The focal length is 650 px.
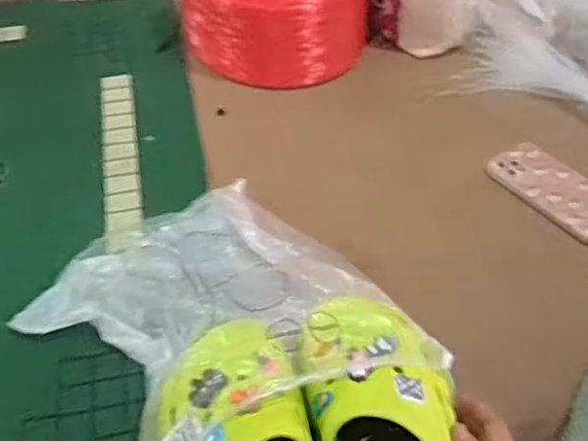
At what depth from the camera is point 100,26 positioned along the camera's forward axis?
1.001m

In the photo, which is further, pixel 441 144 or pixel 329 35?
pixel 329 35

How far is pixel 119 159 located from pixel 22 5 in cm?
41.2

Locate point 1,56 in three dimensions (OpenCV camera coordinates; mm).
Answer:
(-407, -228, 933)

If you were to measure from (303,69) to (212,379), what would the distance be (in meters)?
0.544

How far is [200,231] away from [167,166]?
0.543ft

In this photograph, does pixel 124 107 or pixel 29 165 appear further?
pixel 124 107

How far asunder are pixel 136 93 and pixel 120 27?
174 millimetres

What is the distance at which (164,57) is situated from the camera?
95.2 cm

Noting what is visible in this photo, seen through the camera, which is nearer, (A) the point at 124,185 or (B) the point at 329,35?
(A) the point at 124,185

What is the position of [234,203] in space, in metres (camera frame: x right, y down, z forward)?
(-0.061, -0.018, 0.679)

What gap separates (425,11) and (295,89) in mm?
209

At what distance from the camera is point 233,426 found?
45.3 centimetres

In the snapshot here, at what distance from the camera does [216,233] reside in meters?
0.649

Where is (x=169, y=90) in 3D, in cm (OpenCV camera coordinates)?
(-16.7, -17.6, 89.1)

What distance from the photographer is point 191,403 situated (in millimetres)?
489

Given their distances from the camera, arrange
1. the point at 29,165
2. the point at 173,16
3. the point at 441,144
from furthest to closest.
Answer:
1. the point at 173,16
2. the point at 29,165
3. the point at 441,144

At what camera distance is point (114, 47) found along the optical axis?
96.9 centimetres

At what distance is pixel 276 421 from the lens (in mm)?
452

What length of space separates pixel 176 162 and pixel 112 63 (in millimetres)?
242

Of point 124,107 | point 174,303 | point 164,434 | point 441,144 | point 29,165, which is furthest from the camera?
point 124,107

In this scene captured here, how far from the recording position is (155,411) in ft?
1.677

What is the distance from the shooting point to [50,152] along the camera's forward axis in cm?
80.7
